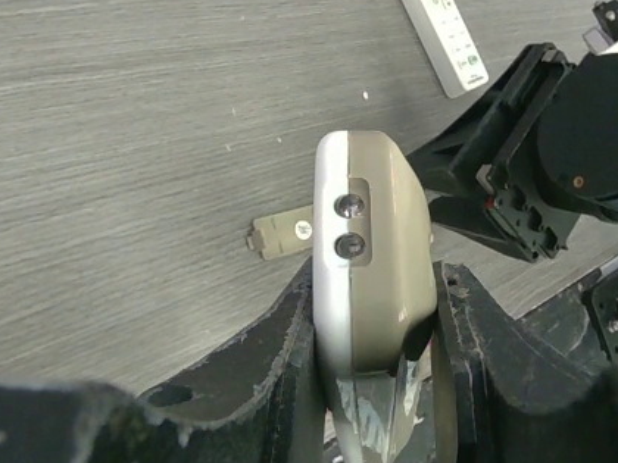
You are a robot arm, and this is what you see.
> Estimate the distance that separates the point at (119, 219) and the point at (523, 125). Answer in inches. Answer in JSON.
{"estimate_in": 8.3}
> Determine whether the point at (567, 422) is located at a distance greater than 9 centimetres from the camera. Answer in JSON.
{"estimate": false}
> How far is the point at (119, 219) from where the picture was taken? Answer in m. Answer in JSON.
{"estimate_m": 0.329}
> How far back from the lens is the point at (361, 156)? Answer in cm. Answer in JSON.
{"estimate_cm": 11.7}
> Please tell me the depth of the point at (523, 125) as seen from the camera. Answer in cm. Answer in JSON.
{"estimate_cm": 32.6}
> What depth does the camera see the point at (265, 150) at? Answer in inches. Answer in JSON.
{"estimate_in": 15.0}
